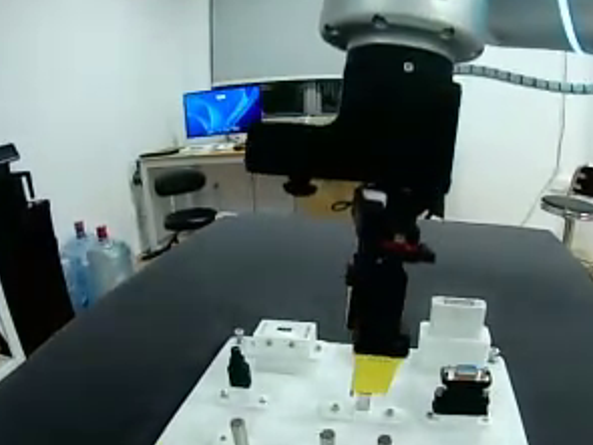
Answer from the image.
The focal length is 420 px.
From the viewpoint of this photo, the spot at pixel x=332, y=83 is 10.3 feet away.
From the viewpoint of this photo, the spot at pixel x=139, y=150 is 9.1 feet away.
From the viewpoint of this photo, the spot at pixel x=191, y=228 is 7.5 feet away.
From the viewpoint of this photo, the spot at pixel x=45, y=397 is 1.0 feet away.
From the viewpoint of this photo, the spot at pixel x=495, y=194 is 9.8 feet away.
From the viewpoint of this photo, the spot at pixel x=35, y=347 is 4.9 feet away.
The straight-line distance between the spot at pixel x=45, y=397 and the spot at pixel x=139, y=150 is 8.8 feet.
